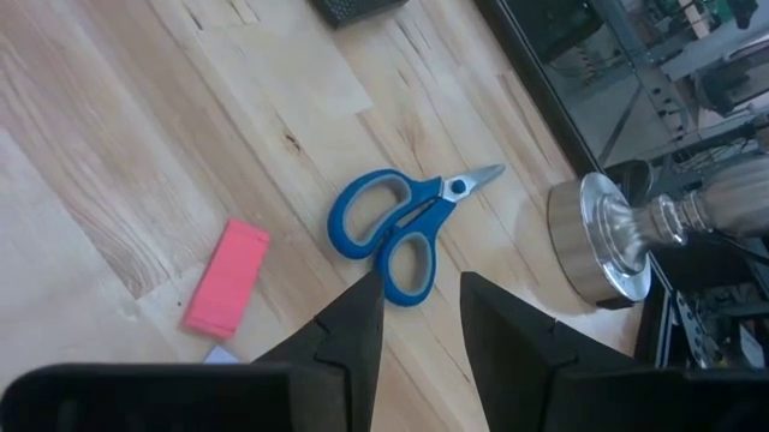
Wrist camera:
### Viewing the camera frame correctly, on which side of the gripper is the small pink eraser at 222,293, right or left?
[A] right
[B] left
B

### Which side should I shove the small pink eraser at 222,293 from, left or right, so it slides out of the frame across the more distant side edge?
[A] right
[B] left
B

